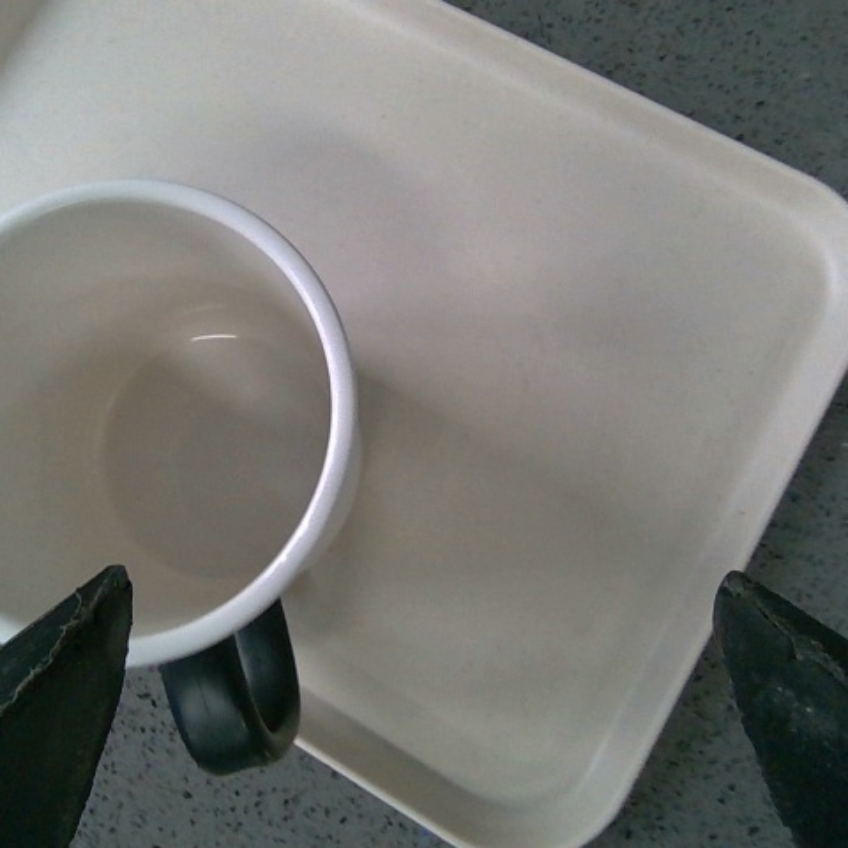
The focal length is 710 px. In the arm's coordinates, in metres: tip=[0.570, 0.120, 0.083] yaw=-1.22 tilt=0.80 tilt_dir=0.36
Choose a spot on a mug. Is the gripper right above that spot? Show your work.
Mug: at (121, 375)
Going straight down, the gripper lands at: (392, 610)
Error right in the image ≈ -0.085 m
Error up in the image ≈ 0.068 m
Image right, in the arm's axes = (cos(yaw), sin(yaw)) = (cos(-1.22), sin(-1.22)) = (0.344, -0.939)
Image up, in the arm's axes = (-sin(yaw), cos(yaw)) = (0.939, 0.344)
Move = error right × image right + error up × image up = -0.085 × (0.344, -0.939) + 0.068 × (0.939, 0.344) = (0.035, 0.103) m
Target = tip + move = (0.570, 0.120) + (0.035, 0.103) = (0.605, 0.223) m
Length of the move = √(0.035² + 0.103²) = 0.109 m
Lined up (within 0.02 m)? 0.109 ≥ 0.02, so no
